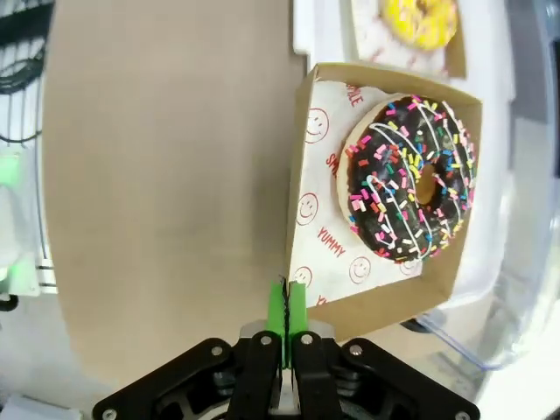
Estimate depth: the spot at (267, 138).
Its depth is about 299 mm.

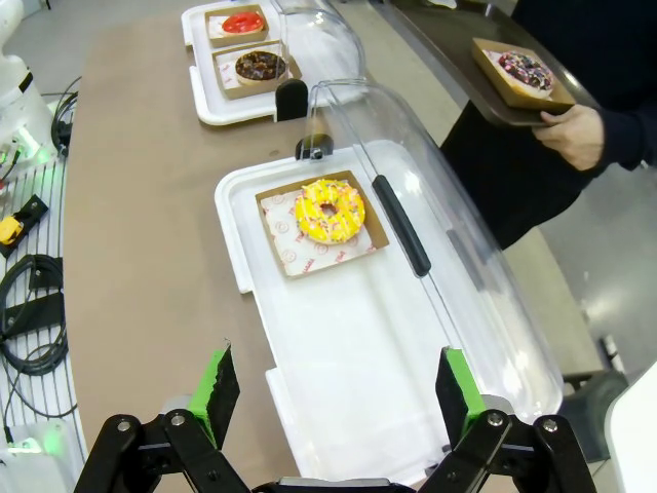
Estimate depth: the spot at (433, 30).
Its depth is about 506 mm.

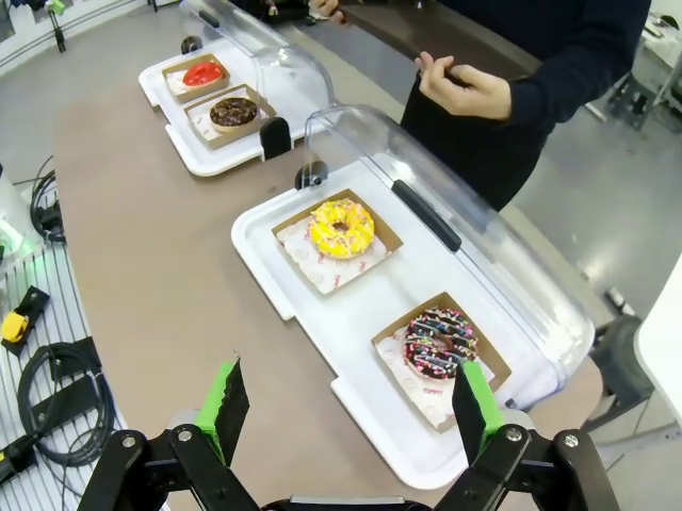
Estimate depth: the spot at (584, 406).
Its depth is about 462 mm.

